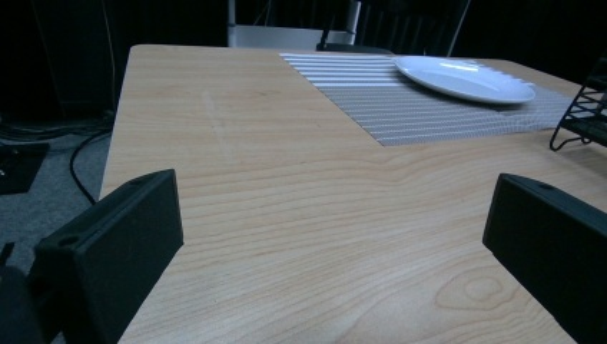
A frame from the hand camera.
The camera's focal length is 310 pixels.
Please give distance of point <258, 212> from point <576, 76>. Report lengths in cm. ~158.0 cm.
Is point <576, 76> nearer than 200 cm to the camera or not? Yes.
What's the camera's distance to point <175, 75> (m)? ~0.368 m.
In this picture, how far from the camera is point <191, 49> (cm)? ~47.2 cm.
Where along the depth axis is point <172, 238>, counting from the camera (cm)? ~8.6 cm.
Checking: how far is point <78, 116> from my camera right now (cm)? ~122.5 cm.
